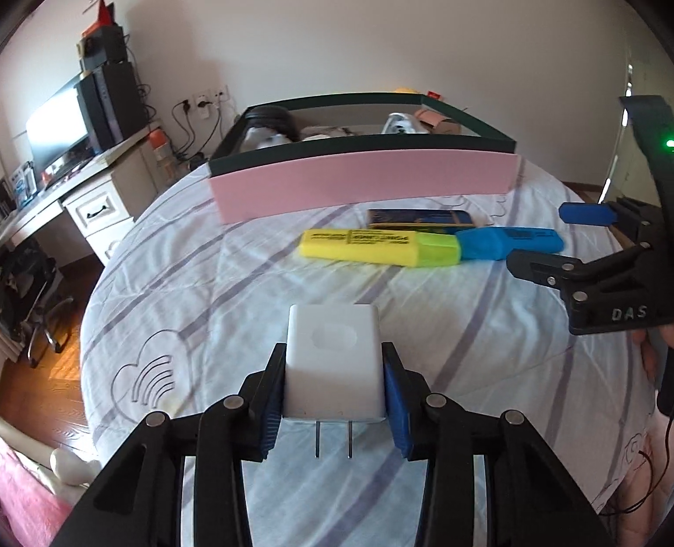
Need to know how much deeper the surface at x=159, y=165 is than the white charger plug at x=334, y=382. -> 31.5 inches.
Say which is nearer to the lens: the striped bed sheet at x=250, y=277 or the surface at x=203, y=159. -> The striped bed sheet at x=250, y=277.
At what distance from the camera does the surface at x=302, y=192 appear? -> 8.3 inches.
